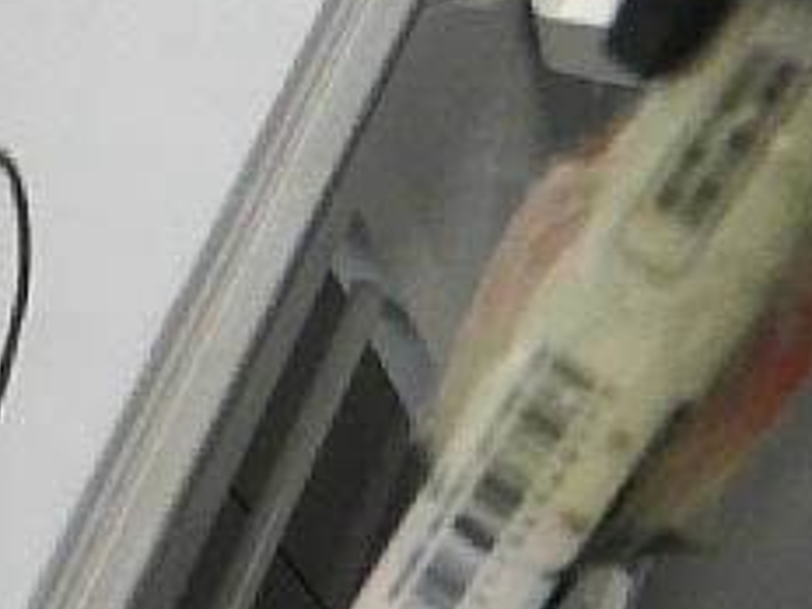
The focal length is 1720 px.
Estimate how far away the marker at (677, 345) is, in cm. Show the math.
True span: about 2.6 cm
Endpoints: (494, 254), (782, 398)
Apparent span = sqrt((782 - 494)^2 + (398 - 254)^2) = 322 px
Distance = focal length * true span / apparent span = 1720 * 2.6 / 322 = 13.9 cm
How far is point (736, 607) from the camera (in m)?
1.17
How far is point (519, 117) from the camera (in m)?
0.54
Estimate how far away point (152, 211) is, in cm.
34.0
